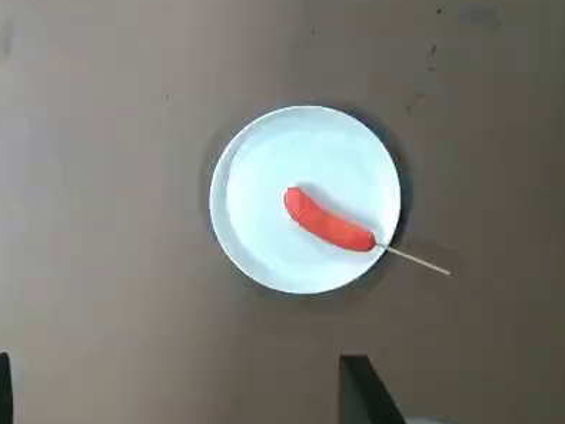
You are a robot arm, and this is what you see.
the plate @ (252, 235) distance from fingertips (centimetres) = 40.2
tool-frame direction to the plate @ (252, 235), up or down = down
